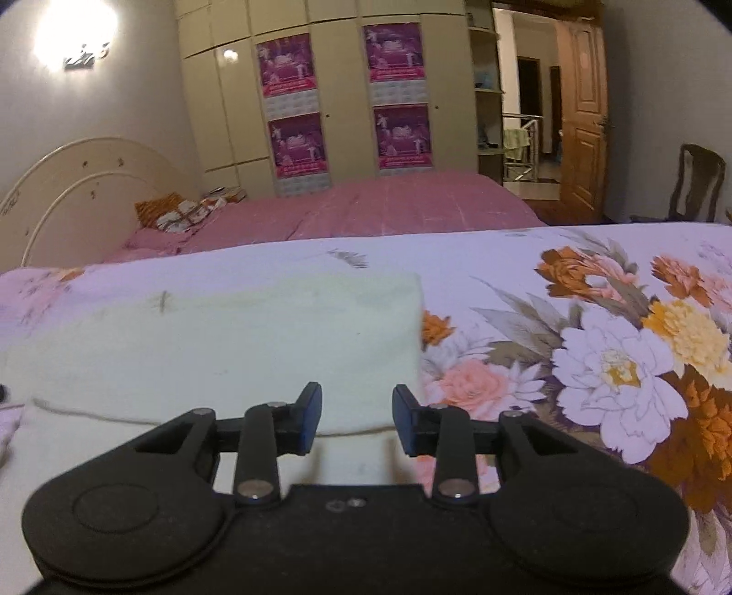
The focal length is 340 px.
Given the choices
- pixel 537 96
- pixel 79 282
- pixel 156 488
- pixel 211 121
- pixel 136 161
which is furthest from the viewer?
pixel 537 96

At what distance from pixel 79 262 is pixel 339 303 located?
149.5 centimetres

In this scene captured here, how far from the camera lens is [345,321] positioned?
0.275m

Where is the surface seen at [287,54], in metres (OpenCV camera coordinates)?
(-0.507, -1.790, 1.807)

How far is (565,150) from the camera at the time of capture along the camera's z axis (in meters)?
2.638

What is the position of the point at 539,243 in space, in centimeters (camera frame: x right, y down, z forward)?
(21.6, -8.6, 36.9)

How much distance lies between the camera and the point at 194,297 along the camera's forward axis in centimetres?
34.0

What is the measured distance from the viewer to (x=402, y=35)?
5.666ft

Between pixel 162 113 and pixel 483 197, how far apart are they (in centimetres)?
204.1

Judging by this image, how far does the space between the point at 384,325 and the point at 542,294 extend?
0.155 metres

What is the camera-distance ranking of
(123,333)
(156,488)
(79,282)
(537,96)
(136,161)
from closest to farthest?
(156,488) < (123,333) < (79,282) < (136,161) < (537,96)

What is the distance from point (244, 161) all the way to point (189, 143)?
0.454 meters

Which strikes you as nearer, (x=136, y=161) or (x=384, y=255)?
(x=384, y=255)

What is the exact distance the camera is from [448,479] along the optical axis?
0.060 m

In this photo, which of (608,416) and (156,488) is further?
(608,416)

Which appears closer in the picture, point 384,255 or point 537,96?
point 384,255

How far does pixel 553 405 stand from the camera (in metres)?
0.188

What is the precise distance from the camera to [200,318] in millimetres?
305

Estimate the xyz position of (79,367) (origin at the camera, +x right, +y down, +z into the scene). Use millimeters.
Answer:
(-288, 54, 258)

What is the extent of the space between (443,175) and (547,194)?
7.512 feet

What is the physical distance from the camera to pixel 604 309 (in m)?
0.254

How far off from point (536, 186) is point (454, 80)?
89.27 inches

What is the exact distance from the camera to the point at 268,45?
175.8cm
